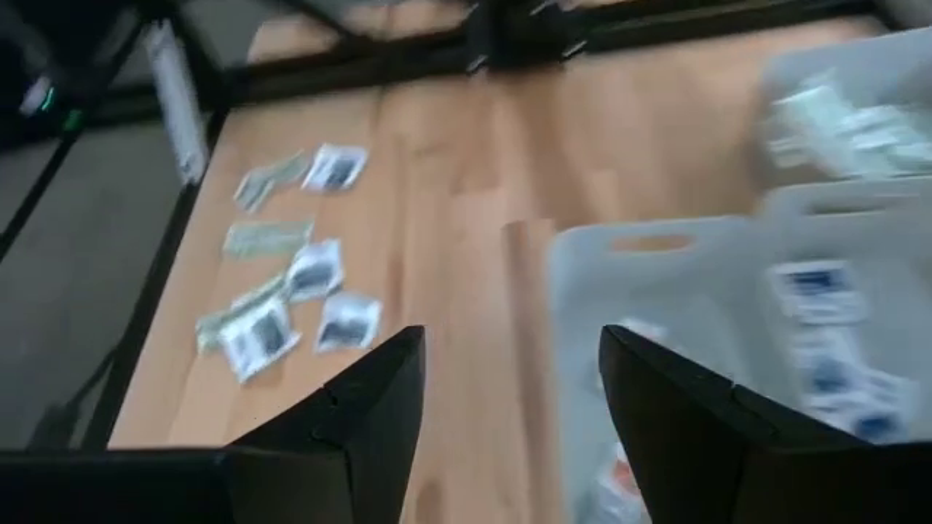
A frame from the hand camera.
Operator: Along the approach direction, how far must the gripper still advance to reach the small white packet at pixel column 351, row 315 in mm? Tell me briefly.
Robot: 251 mm from the fingertips.
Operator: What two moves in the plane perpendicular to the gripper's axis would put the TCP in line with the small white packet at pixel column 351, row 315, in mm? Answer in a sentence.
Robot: To center the small white packet at pixel column 351, row 315 on the tool axis, the gripper moves 112 mm to the left and 121 mm down.
